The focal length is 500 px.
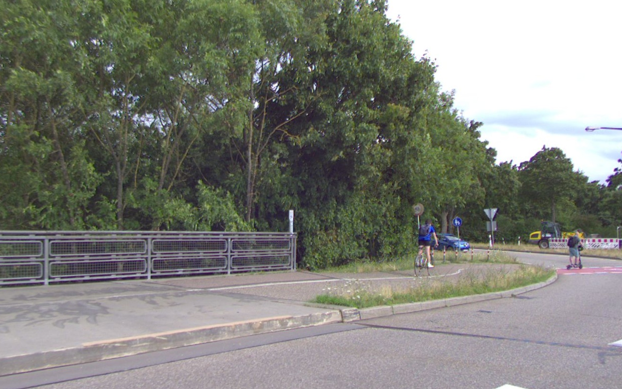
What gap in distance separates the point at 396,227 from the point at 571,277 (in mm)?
6344

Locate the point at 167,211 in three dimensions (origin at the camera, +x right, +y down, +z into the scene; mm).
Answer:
(-3396, 372, 11406)

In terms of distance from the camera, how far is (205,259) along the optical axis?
13248 mm

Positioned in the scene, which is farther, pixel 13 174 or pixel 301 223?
pixel 301 223

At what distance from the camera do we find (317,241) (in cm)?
1547

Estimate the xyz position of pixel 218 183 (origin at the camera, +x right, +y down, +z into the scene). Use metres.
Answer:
(-2.95, -0.35, 15.56)

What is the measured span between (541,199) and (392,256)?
55.7 m

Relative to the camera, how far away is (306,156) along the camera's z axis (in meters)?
15.9

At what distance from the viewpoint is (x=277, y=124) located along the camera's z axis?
43.5ft

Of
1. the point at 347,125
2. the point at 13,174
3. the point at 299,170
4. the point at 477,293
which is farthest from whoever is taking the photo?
the point at 299,170

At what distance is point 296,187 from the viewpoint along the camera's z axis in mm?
14566

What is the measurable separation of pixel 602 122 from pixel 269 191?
2755 cm

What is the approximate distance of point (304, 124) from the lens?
14.2m

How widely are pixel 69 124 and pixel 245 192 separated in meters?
6.19

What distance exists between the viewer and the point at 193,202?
14.8 m

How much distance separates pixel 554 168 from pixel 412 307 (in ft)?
200

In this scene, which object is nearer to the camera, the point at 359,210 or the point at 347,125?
the point at 347,125

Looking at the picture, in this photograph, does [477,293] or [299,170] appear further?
[299,170]

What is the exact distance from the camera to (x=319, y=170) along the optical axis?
49.5ft

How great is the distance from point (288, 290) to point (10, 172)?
6.03 metres

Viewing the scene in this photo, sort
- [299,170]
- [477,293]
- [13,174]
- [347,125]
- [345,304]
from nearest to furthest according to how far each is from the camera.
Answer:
[345,304] < [13,174] < [477,293] < [347,125] < [299,170]

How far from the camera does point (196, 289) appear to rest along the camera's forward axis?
9.01 m

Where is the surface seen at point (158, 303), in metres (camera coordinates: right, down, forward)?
(-2.39, 1.63, 7.45)
